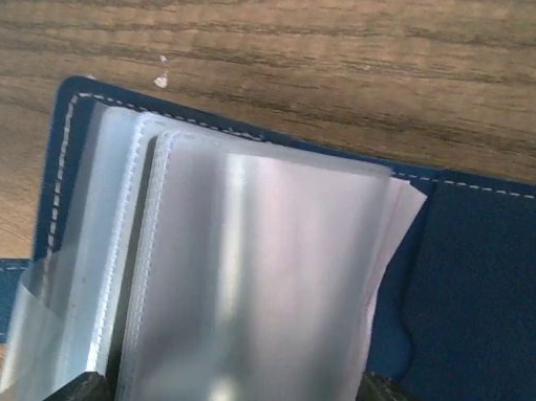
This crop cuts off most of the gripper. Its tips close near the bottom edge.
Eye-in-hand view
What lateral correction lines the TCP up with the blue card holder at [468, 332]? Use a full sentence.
The left/right displacement of the blue card holder at [468, 332] relative to the tool tip is 0.06 m to the right.
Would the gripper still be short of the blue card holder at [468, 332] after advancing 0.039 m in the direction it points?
no
